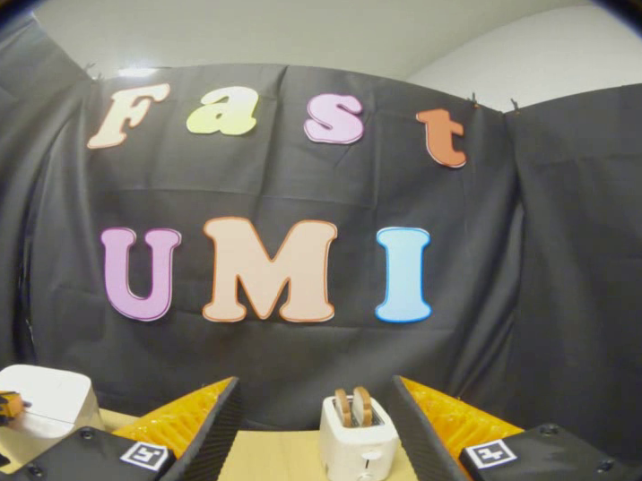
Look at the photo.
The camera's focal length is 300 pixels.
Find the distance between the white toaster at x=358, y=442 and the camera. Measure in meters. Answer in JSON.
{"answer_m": 0.378}
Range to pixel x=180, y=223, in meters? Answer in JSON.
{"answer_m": 0.712}
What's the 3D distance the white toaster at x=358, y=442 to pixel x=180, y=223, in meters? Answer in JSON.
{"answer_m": 0.717}
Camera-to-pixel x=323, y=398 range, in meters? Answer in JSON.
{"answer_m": 0.710}
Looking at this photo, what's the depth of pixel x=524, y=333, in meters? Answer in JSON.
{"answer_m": 0.776}
